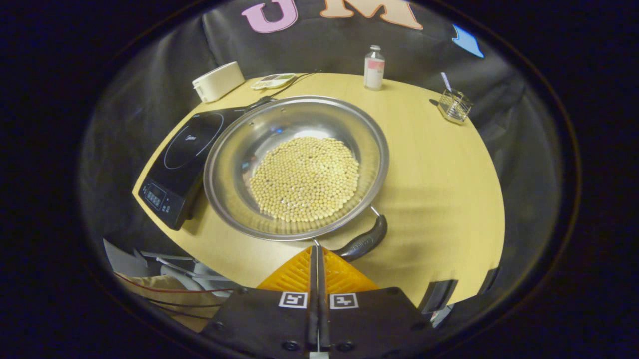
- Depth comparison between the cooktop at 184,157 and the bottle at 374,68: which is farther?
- The bottle.
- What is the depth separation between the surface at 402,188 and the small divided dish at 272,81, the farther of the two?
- About 261 millimeters.
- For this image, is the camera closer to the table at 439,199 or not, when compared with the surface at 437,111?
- Yes.
